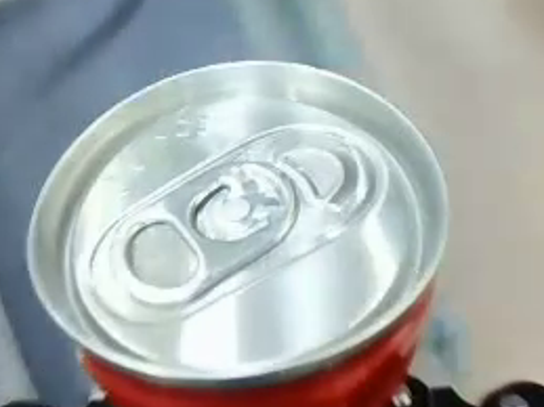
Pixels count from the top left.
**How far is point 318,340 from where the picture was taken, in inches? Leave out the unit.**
3.2

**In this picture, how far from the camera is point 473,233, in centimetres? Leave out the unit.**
35.5

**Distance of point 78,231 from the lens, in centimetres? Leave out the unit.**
9.2

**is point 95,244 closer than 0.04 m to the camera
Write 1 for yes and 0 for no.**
0

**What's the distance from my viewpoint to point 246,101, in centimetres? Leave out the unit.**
10.0

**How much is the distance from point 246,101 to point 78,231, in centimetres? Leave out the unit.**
2.8

